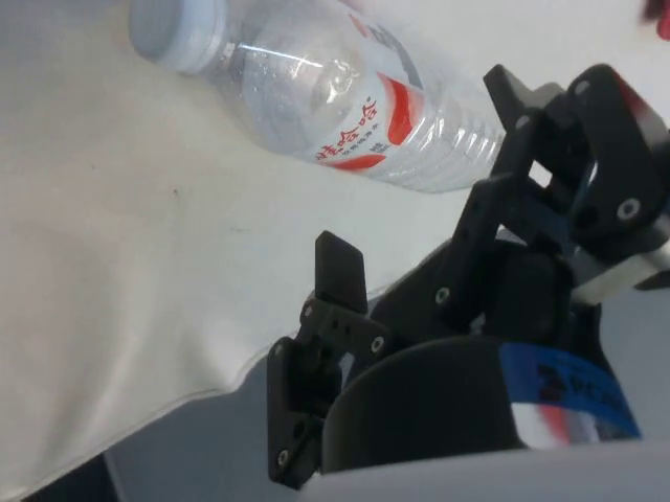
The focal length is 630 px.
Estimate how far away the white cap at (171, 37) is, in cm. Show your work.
Real size ≈ 3.1 cm
Edge pixels: (130, 37), (223, 37)
Apparent size = 223 - 130 = 93 px
Distance from the camera = focal length × real size / apparent size = 630 × 3.1 / 93 = 21.0 cm
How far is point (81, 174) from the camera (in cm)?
30.2
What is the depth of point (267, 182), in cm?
38.3
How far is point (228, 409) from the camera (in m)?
0.757
